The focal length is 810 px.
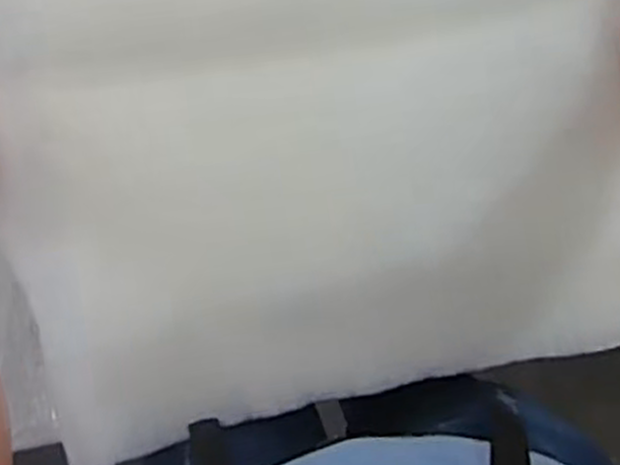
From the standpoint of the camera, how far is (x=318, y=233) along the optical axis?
678mm

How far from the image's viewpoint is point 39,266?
0.643 meters

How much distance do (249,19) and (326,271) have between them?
0.217 meters

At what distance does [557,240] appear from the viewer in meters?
0.664

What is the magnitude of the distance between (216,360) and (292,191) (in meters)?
0.150

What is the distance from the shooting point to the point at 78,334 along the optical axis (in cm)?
65.6

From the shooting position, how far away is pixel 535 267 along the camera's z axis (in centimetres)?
66.9

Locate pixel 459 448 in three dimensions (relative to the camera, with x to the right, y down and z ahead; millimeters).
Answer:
(96, 138, 563)

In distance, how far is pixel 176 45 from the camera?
0.638 m

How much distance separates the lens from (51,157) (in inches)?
24.53

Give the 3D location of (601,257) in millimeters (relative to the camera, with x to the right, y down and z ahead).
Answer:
(231, 17, 667)

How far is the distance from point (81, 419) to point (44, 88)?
0.266 m

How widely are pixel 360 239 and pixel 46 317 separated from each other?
10.32 inches

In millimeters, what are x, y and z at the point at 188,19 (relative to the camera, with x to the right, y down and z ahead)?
(-99, -173, 636)

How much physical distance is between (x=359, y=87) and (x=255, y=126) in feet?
0.303

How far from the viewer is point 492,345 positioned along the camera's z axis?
0.678m

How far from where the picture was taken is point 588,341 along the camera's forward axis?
0.682m

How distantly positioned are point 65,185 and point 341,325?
0.250 meters
